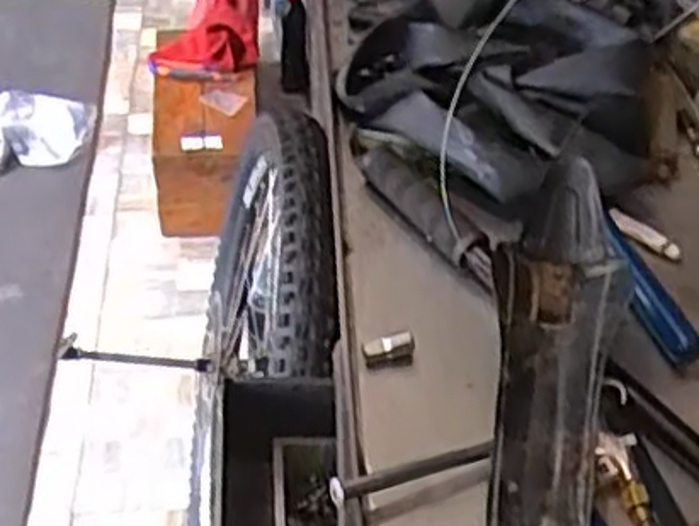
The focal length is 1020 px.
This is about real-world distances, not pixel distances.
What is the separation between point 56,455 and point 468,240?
1.059 m

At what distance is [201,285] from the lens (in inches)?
75.96

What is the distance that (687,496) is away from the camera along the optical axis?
667 mm

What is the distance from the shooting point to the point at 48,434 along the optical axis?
5.435 feet

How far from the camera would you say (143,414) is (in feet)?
5.648

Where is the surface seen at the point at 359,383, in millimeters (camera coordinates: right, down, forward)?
(8, 88, 743)

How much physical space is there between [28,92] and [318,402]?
4.807 ft

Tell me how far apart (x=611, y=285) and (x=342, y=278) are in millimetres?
206

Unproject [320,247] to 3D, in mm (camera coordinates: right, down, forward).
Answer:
(-30, -16, 1073)

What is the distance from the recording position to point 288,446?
911 millimetres

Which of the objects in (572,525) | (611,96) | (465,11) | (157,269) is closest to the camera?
(572,525)

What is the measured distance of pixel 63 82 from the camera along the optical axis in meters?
2.276

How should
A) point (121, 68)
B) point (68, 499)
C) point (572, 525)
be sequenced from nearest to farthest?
point (572, 525), point (68, 499), point (121, 68)

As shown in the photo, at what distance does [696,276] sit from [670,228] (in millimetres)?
62

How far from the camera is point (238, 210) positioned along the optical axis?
153.3 cm

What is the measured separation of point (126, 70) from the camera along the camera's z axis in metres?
2.303

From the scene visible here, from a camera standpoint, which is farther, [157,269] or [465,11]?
[157,269]

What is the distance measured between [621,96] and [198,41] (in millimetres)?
1310

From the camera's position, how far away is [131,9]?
245.6 centimetres

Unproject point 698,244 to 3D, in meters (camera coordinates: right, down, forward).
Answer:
(0.287, -0.016, 0.826)

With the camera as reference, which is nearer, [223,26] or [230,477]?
[230,477]

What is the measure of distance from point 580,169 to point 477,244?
0.098 m
